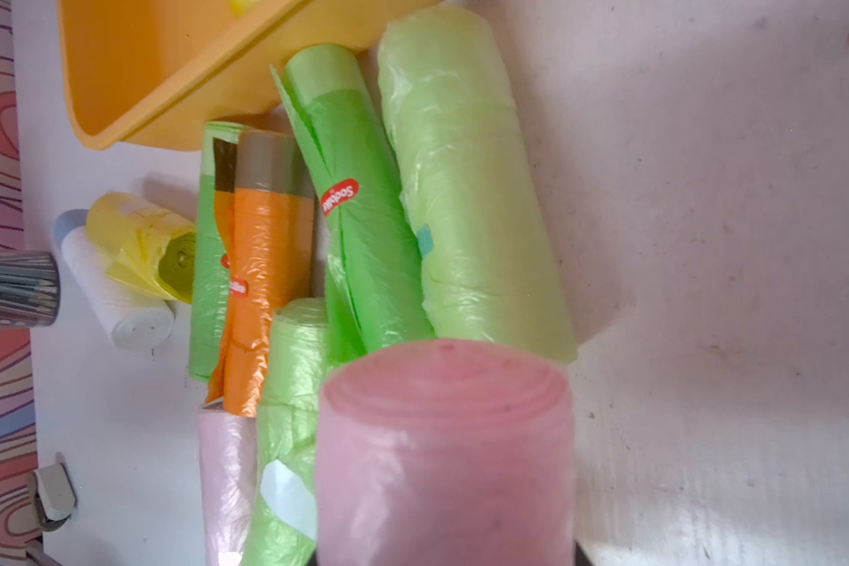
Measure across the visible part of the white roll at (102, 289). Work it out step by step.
Real span ≈ 12.1 cm
Edge pixels: (60, 250), (160, 343)
Apparent span = √((160 - 60)² + (343 - 250)²) = 137 px
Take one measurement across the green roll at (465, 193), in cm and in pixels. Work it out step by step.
Real span ≈ 5.1 cm
Edge pixels: (405, 208), (531, 177)
Apparent span = √((531 - 405)² + (208 - 177)²) = 130 px
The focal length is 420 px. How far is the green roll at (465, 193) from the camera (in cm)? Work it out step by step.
Depth = focal length × real span / apparent span = 420 × 5.1 / 130 = 16.5 cm
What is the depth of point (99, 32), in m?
0.297
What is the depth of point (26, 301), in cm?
46.6
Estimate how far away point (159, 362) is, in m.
0.370
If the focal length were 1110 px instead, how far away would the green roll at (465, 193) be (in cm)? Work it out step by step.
Depth = focal length × real span / apparent span = 1110 × 5.1 / 130 = 43.5 cm
